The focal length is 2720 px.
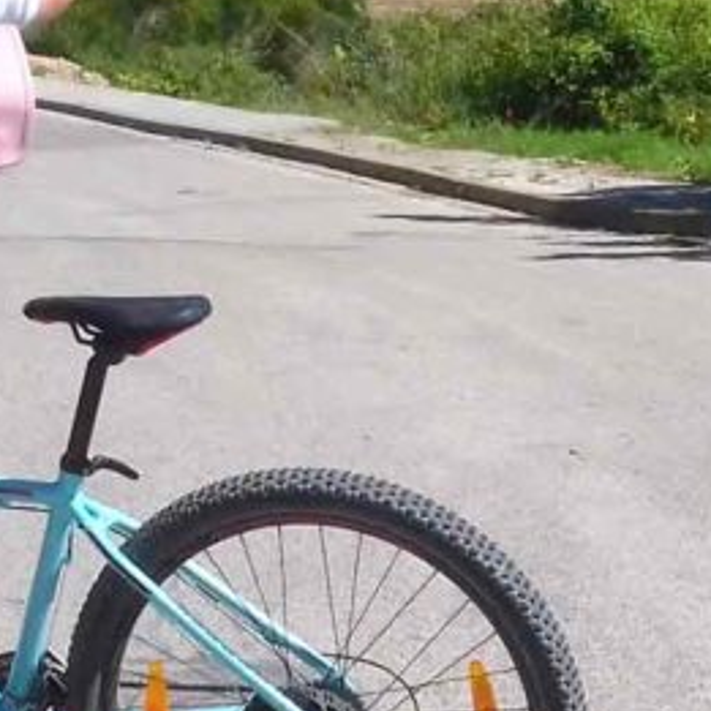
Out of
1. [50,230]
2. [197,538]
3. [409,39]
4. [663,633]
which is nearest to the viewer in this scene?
[197,538]

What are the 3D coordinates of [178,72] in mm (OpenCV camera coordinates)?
(-1865, -2981, 28633)

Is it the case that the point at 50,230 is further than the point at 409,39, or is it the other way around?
the point at 409,39

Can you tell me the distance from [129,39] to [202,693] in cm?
3259

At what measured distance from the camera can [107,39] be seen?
3573cm

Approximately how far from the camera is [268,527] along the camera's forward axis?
12.8 ft

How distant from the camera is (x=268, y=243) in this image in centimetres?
1335

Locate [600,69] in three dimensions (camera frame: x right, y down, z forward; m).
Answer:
(1.91, -2.22, 21.06)

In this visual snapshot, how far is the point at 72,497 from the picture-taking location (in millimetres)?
3937

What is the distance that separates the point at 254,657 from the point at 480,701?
337 mm

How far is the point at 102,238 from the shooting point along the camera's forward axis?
44.4 feet

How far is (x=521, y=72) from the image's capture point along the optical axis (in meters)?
21.5

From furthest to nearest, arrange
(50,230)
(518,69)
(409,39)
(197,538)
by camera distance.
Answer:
(409,39) → (518,69) → (50,230) → (197,538)

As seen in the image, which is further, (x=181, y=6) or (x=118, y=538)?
(x=181, y=6)

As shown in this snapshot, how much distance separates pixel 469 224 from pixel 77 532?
10.3 m

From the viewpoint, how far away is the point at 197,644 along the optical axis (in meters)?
3.96

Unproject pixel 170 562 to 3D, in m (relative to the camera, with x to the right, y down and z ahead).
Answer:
(-0.27, 0.30, 3.95)

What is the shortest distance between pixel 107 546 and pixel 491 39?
19.1 metres

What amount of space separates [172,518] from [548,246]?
919cm

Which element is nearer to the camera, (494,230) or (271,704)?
(271,704)

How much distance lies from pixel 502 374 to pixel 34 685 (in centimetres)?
490

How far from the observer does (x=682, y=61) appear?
20.7 metres

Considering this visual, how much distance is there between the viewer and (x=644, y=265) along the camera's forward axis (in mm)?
11902
